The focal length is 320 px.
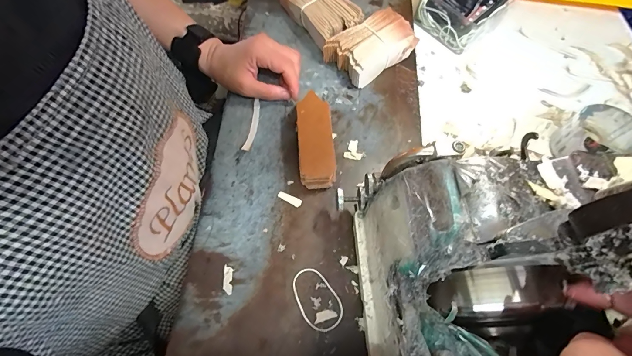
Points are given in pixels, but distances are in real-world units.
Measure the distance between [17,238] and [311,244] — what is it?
238 mm

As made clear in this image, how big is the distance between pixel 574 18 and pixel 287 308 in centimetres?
61.8

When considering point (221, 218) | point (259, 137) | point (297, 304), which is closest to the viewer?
point (297, 304)

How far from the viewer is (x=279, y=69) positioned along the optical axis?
1.229ft

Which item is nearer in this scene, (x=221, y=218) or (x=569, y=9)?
(x=221, y=218)

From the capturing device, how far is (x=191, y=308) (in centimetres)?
30.8

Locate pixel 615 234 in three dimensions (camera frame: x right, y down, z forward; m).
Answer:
(0.138, 0.026, 0.145)

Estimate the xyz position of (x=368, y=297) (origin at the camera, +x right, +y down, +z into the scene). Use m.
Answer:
(0.050, 0.113, 0.300)

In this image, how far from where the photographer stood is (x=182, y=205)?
268 millimetres

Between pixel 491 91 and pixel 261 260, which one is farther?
pixel 491 91

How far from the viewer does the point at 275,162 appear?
14.96 inches

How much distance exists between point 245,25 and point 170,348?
42.2cm

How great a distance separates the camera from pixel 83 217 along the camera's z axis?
0.18 meters

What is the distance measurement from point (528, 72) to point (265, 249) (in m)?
0.44

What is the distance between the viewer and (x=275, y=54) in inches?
14.71

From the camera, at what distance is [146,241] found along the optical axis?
0.780 ft

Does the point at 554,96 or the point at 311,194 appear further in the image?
the point at 554,96

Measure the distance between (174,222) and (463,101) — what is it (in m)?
0.39

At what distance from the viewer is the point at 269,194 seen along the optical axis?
1.188 feet

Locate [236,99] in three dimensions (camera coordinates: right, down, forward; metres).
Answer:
(-0.103, -0.102, 0.411)

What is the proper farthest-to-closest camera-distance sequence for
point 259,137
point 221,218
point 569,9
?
point 569,9, point 259,137, point 221,218

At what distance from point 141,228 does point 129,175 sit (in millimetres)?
45

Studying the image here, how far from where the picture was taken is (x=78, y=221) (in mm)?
176
